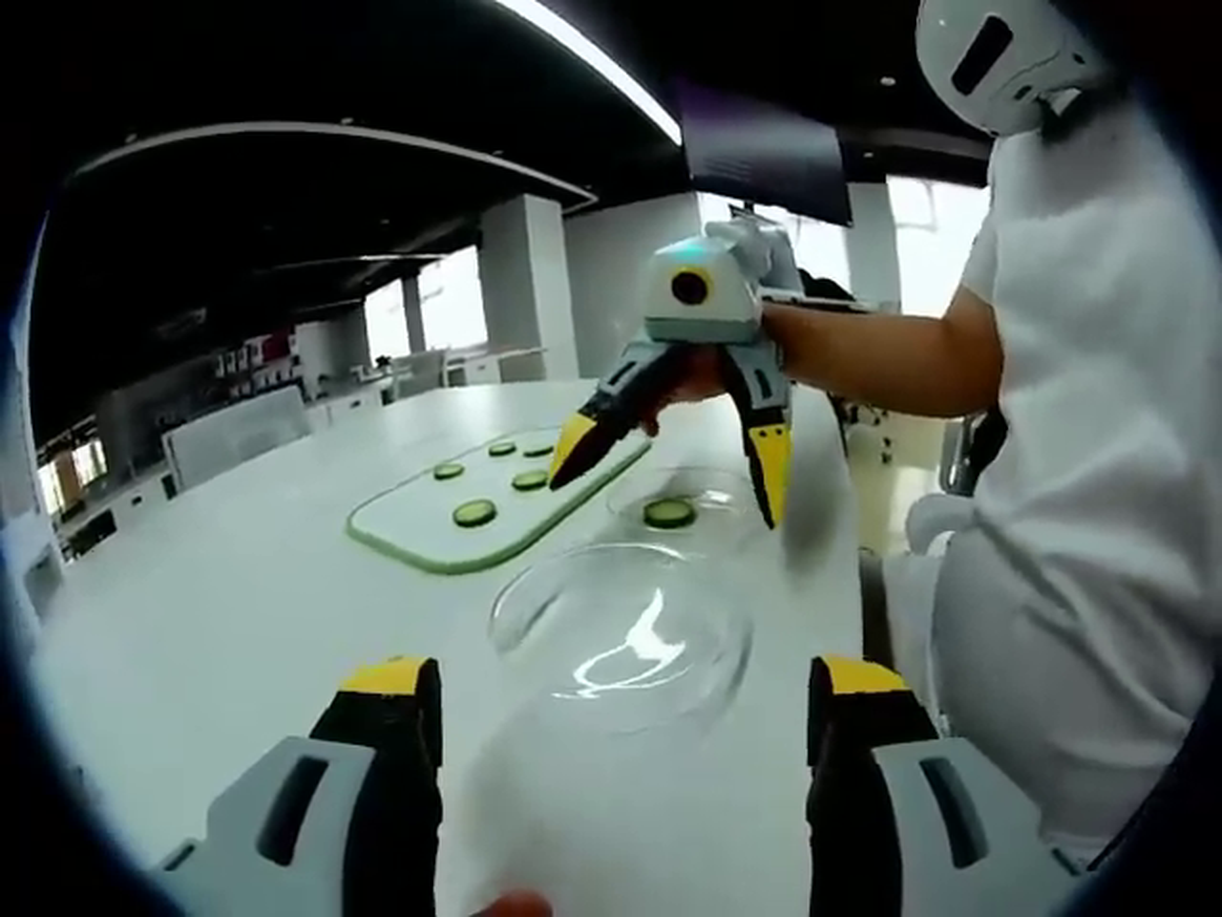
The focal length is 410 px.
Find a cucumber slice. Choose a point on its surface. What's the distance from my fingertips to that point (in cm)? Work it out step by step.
Where the fingertips would meet: at (615, 620), depth ≈ 12.4 cm
Cucumber slice: at (663, 514), depth ≈ 25.6 cm
Ahead = object depth - fingertip depth = 25.6 - 12.4 = 13.2 cm
Right of the fingertips ≈ 2.8 cm
Down from the fingertips ≈ -1.8 cm
Distance = sqrt(ahead^2 + right^2 + down^2) = sqrt(13.2^2 + 2.8^2 + (-1.8)^2) = 13.6 cm
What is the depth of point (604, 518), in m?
0.278
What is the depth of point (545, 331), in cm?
427.6
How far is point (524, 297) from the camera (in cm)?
414.3
